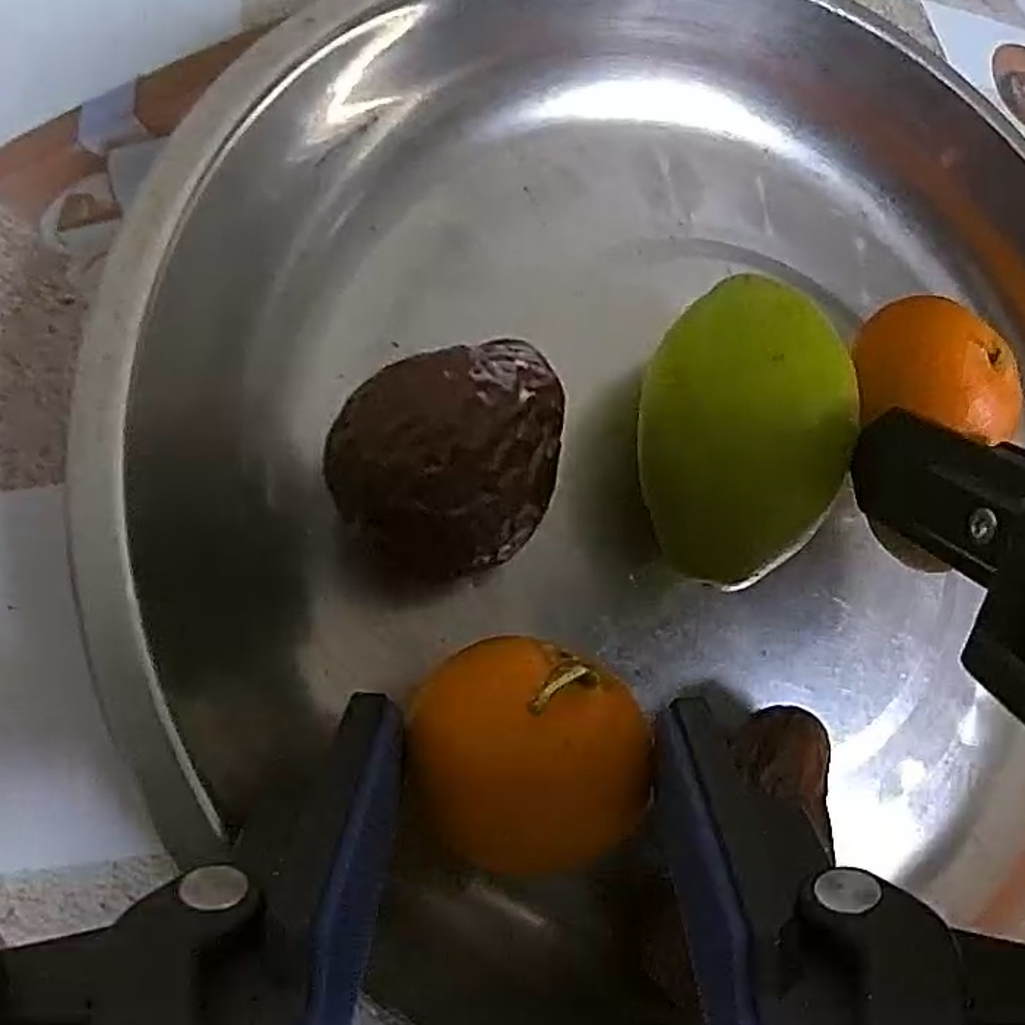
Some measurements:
Tell me the width of the dark brown fruit near (442,452) in the real world. Measure in centimetres. Just the number.
3.5
Looking at the picture, what's the actual width of the green fruit near (750,399) (centimetres)? Just the number.
3.5
